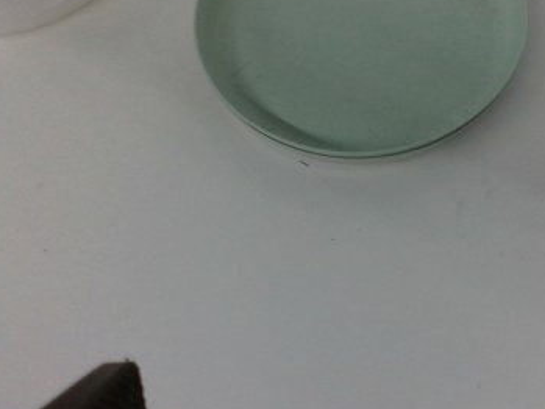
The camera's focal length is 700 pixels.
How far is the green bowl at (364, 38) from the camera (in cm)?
39.4
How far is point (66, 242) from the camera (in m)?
0.368
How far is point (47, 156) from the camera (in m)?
0.389
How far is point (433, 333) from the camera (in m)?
0.345
